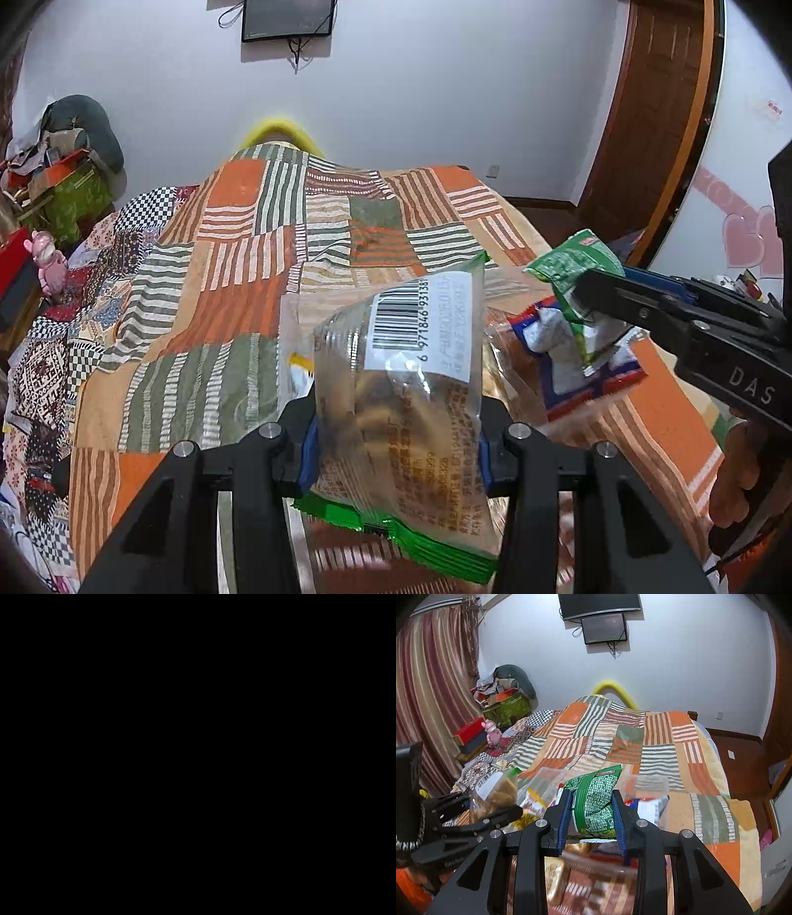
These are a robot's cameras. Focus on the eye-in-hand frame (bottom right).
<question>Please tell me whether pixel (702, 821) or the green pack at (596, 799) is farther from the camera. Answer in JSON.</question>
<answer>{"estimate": "pixel (702, 821)"}</answer>
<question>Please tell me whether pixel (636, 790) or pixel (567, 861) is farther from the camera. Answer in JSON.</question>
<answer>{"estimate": "pixel (636, 790)"}</answer>
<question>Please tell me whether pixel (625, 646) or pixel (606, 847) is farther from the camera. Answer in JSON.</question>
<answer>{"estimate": "pixel (625, 646)"}</answer>
